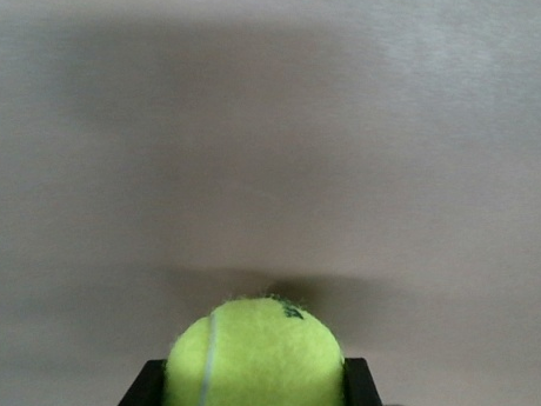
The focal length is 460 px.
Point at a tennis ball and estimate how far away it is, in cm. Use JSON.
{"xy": [253, 394], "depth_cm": 12.4}
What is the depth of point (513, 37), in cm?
15.0
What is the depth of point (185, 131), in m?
0.161
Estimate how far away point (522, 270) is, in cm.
17.6
